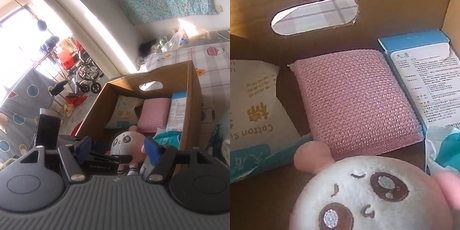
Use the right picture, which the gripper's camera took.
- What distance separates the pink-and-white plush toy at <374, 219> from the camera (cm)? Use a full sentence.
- The pink-and-white plush toy at <374, 219> is at a depth of 12.7 centimeters.
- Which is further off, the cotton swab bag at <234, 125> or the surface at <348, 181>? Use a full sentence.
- Of the cotton swab bag at <234, 125> and the surface at <348, 181>, the more distant from the viewpoint is the cotton swab bag at <234, 125>.
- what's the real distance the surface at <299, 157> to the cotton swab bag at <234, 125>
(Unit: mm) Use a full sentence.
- The distance separating the surface at <299, 157> and the cotton swab bag at <234, 125> is roughly 59 millimeters.
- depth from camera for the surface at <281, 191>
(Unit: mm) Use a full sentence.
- The surface at <281, 191> sits 222 millimeters from the camera.
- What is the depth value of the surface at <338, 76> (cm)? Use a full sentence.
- Looking through the camera, the surface at <338, 76> is about 25.6 centimeters away.
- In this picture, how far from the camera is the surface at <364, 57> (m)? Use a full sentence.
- The range from the camera to the surface at <364, 57> is 0.270 meters.
